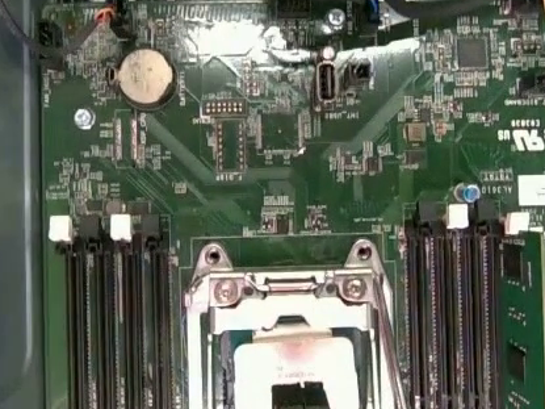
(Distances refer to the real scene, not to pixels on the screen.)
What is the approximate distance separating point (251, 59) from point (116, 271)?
9.2cm

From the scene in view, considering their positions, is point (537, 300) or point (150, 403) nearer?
point (537, 300)

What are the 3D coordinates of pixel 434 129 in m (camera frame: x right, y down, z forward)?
(0.061, -0.028, 0.196)

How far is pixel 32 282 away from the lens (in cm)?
18.4

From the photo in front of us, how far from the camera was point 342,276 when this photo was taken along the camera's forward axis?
0.19 meters

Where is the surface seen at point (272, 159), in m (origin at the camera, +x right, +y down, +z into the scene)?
(0.000, -0.017, 0.194)

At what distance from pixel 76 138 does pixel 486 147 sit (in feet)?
0.50

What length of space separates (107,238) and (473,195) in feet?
0.43

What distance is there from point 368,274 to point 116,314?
0.09 m

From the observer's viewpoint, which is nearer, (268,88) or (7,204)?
(7,204)

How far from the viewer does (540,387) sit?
16.6cm

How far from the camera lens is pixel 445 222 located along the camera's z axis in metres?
0.18

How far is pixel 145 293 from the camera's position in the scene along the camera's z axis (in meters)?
0.19

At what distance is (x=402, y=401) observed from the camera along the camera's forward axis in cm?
19.1

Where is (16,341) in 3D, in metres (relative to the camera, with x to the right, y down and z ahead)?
(-0.086, 0.046, 0.175)

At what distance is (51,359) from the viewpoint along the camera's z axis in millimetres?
189

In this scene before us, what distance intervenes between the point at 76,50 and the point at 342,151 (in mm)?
106

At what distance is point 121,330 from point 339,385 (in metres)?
0.08

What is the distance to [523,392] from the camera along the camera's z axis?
17.6 cm

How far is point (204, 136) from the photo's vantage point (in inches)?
7.60

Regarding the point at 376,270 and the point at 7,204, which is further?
the point at 376,270
